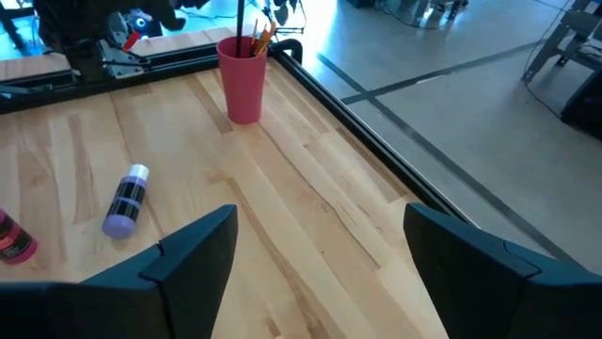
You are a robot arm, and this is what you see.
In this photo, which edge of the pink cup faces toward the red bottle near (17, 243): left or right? left
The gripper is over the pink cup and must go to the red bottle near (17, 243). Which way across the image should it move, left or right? left
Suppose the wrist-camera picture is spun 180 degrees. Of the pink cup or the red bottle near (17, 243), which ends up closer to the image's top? the red bottle
